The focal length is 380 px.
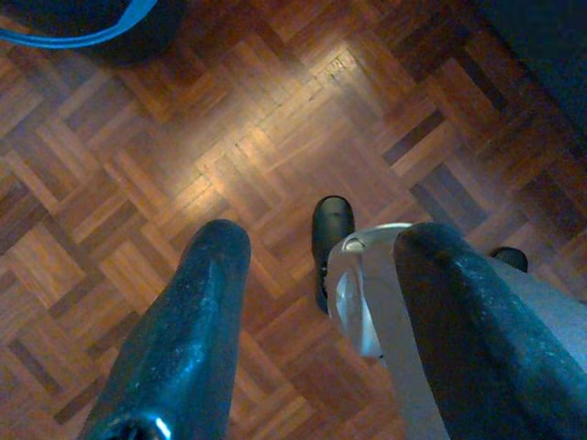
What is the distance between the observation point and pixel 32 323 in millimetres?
645

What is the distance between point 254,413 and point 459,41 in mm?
728

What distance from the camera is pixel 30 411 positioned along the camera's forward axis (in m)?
0.647

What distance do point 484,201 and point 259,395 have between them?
514 mm

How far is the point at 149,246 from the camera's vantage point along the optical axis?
2.091 ft

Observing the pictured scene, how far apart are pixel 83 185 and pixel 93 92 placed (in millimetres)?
162

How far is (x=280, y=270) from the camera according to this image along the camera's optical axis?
2.070 feet

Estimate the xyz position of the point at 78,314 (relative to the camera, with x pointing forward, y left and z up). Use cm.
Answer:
(64.3, 37.2, -16.7)

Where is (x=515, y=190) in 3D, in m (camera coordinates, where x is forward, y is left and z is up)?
(0.622, -0.385, 0.051)

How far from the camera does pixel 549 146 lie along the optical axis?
2.024ft

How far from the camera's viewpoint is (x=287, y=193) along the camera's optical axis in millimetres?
629

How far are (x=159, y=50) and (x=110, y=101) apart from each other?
4.81 inches

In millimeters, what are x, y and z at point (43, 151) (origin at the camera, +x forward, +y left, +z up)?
(638, 430, 119)

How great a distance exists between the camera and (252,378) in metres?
0.638

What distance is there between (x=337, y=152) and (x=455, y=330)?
57.3 centimetres

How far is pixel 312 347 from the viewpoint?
2.079 ft

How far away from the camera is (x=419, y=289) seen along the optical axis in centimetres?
9.0

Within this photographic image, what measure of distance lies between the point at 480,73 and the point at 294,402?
647 mm
